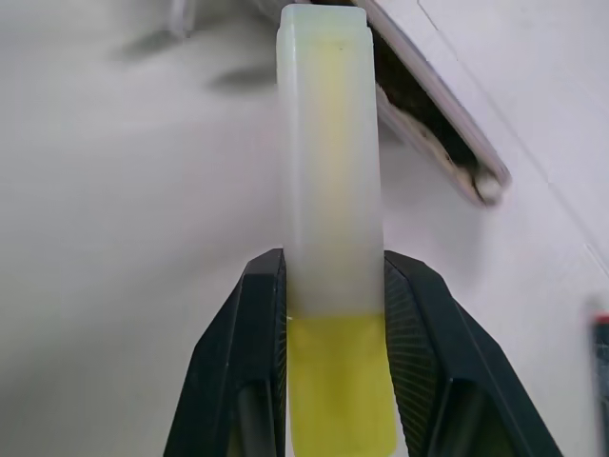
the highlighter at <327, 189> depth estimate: 87 mm
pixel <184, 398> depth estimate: 57 mm
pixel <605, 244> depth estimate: 264 mm
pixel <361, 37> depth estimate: 94 mm
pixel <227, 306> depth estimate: 69 mm
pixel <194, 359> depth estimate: 62 mm
